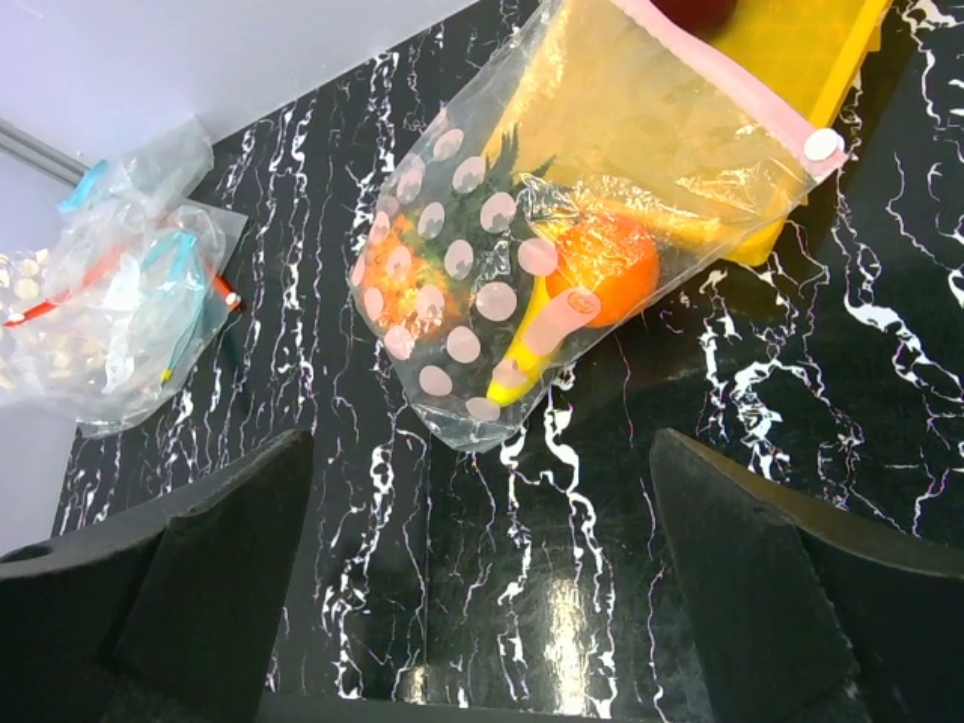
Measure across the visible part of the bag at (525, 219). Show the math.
Real size ~ 28.9 cm
Endpoints: (379, 338), (726, 59)
Apparent size = sqrt((726 - 379)**2 + (338 - 59)**2) = 445 px
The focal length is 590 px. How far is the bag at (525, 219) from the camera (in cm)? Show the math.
Distance = focal length * real size / apparent size = 590 * 28.9 / 445 = 38.3 cm
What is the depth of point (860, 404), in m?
0.36
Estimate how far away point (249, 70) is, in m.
0.75
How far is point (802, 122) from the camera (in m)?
0.30
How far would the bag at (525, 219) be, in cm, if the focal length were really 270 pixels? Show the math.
Distance = focal length * real size / apparent size = 270 * 28.9 / 445 = 17.5 cm
